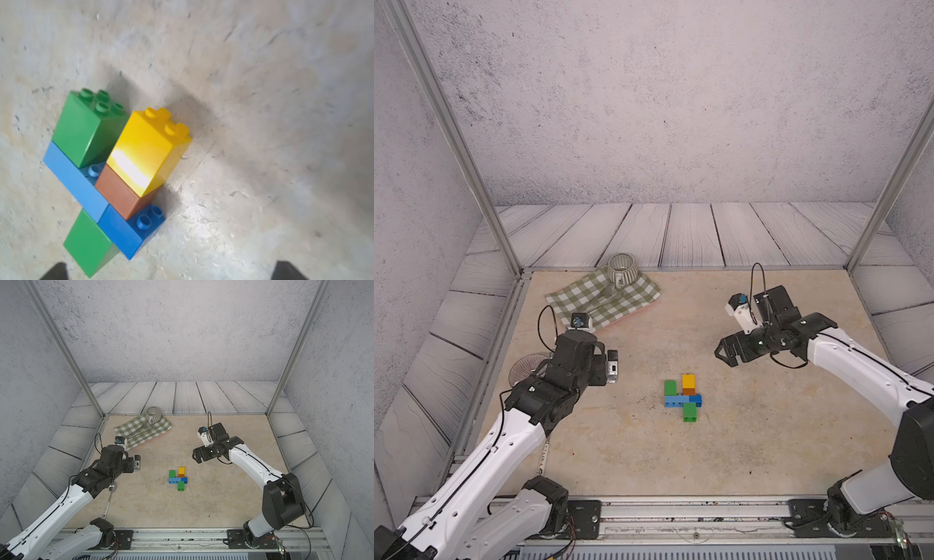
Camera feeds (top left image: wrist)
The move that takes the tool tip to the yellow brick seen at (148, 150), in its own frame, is 0.5 in to the left, 1.1 in up and 1.5 in forward.
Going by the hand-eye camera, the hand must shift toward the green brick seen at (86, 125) up.
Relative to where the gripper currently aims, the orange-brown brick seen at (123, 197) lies 1.1 in to the left and 0.1 in up.
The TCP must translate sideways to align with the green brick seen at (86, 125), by 2.0 in to the left.
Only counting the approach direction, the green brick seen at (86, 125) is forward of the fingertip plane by 2.2 in.
